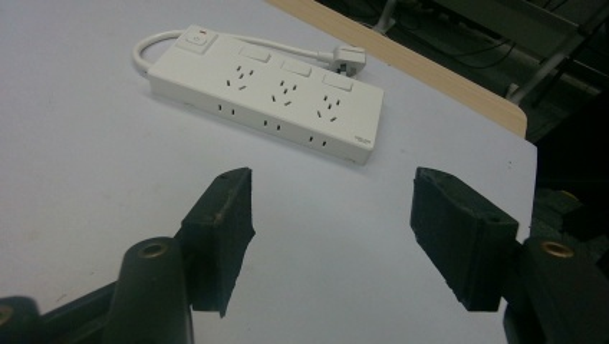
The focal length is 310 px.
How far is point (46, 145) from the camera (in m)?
0.243
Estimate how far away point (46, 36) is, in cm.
30.8
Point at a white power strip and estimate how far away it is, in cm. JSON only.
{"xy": [266, 89], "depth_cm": 29.1}
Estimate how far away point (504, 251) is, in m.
0.068
